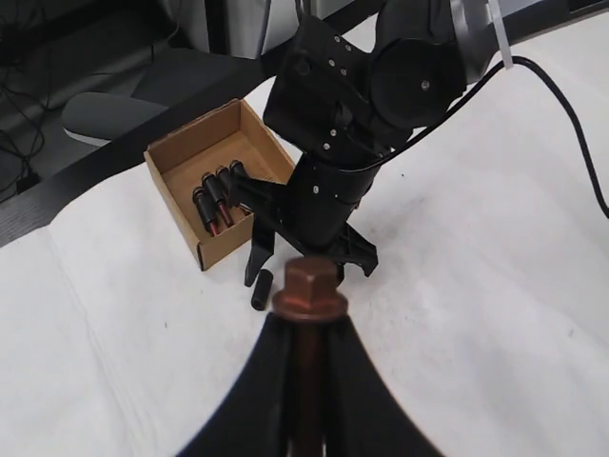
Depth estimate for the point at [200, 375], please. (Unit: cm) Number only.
41.1

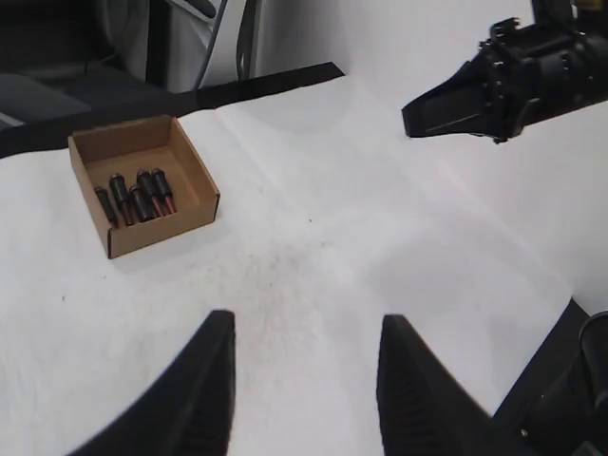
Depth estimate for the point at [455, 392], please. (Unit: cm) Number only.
8.7

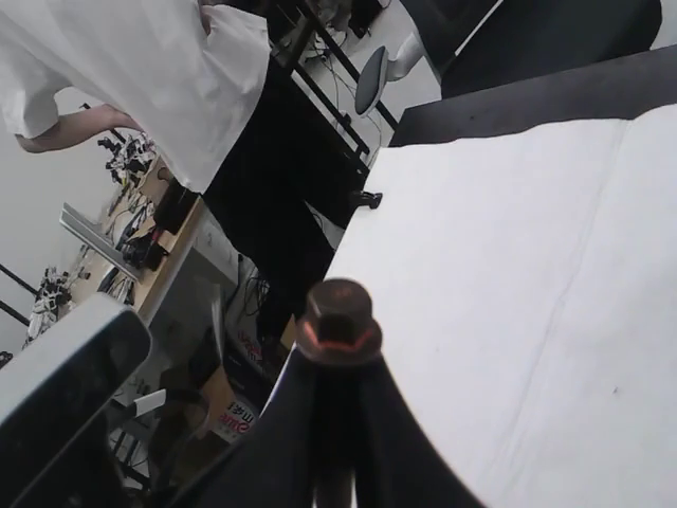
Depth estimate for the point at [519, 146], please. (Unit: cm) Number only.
56.7

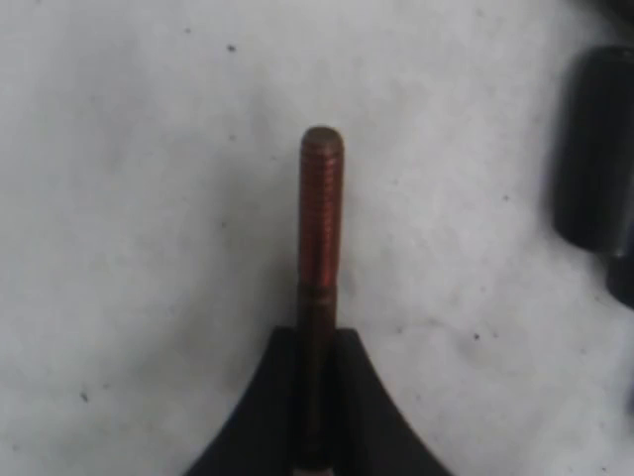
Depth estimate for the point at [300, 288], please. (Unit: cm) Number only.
10.2

